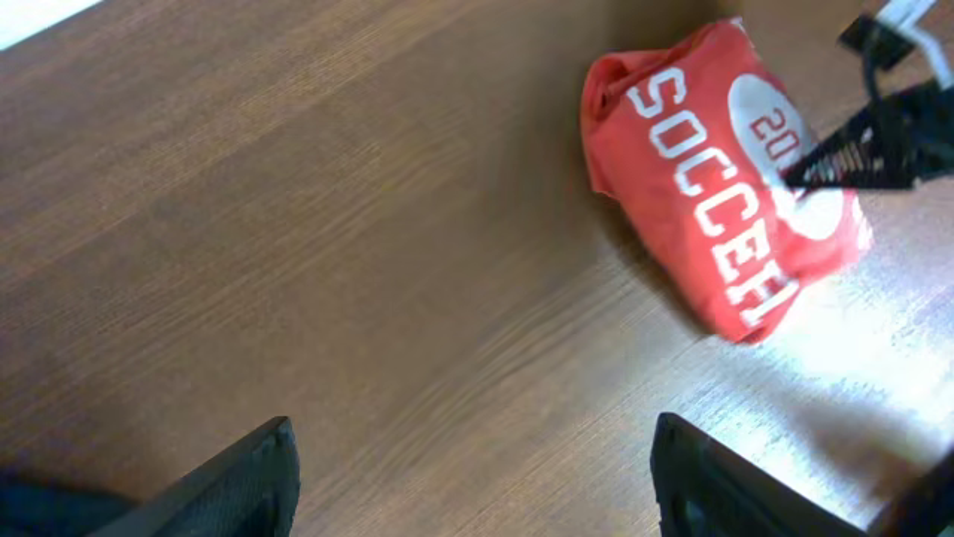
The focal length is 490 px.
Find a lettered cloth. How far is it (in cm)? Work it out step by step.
Location: (696, 132)
Opposite edges: (630, 52), (795, 297)
Size in pixels = √((795 − 630)² + (297 − 52)²) = 295 px
Actual size ≈ 24.6 cm
Depth = focal length × actual size / size in pixels = 490 × 24.6 / 295 = 40.9 cm
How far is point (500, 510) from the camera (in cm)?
37.9
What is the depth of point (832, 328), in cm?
44.0
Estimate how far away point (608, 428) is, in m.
0.398
